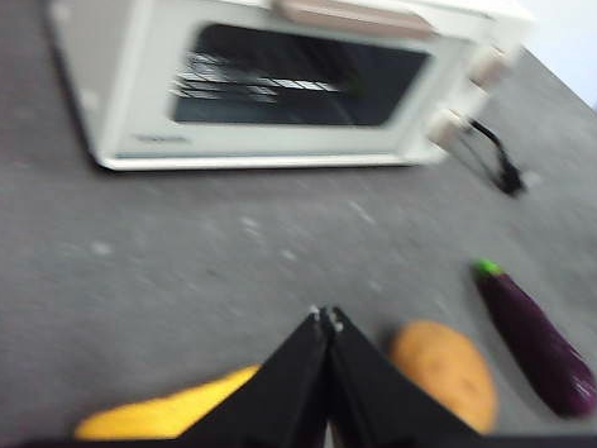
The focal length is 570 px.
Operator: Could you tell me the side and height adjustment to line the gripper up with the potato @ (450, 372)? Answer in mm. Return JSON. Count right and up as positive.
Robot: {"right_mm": 83, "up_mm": -169}
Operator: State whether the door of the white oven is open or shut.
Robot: Shut
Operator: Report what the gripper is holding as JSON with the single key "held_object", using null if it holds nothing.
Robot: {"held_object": null}
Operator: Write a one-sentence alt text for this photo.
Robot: A dark gripper points over a grey surface with a white toaster oven and several pieces of toy-like produce.
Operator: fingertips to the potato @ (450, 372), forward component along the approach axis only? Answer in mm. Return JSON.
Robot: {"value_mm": 223}
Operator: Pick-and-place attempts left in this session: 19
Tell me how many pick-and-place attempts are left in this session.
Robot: 19 attempts
